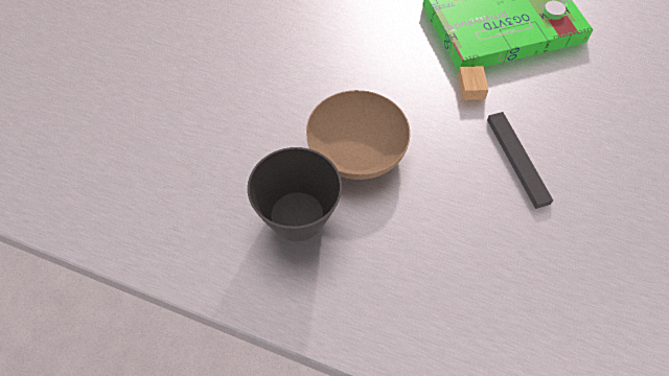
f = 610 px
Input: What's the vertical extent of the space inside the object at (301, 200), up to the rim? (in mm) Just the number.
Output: 62
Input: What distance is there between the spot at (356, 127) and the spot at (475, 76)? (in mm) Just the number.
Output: 165
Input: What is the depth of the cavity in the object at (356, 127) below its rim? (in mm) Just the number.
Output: 30
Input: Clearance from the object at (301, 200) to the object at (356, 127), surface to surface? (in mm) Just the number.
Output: 17
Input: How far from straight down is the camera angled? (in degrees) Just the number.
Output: 31
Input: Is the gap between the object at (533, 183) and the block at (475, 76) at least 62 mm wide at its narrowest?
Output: No
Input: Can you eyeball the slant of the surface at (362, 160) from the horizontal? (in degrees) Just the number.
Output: 0
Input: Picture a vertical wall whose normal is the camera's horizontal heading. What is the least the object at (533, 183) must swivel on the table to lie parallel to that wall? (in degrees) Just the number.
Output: 73
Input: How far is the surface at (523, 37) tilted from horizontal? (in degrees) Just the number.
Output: 0
